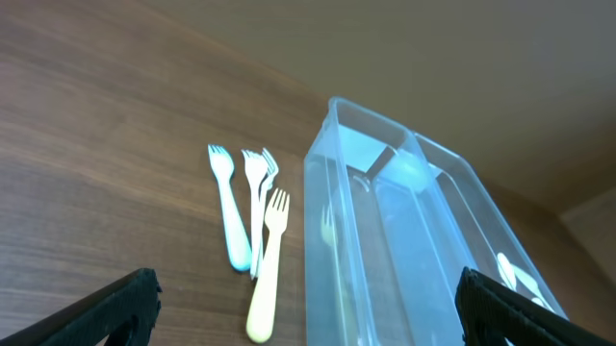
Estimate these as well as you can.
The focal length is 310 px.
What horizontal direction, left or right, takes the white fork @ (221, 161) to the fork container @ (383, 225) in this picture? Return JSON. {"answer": "right"}
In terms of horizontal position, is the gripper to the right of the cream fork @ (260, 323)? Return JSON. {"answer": true}
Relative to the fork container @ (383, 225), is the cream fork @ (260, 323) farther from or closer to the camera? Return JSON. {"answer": "closer"}
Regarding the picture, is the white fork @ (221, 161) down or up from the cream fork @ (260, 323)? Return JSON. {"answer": "up"}
